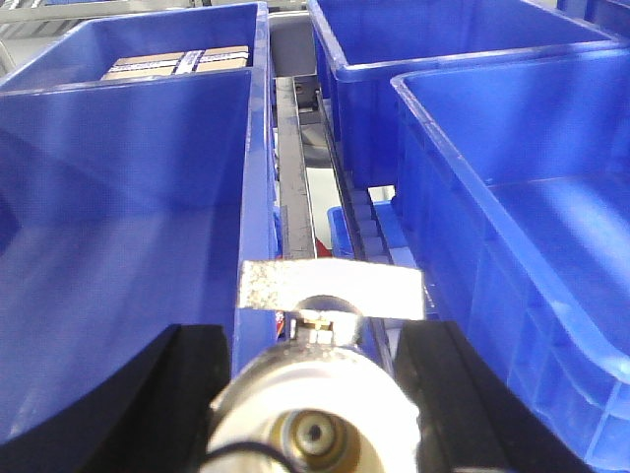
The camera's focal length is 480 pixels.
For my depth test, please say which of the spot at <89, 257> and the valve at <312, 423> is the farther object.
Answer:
spot at <89, 257>
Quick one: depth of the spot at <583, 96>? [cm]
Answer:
56.4
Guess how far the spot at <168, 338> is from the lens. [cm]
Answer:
10.1
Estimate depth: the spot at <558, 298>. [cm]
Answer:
24.0
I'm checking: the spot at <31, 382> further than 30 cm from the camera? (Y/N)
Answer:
Y
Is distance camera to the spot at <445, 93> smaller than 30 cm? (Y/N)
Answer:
N
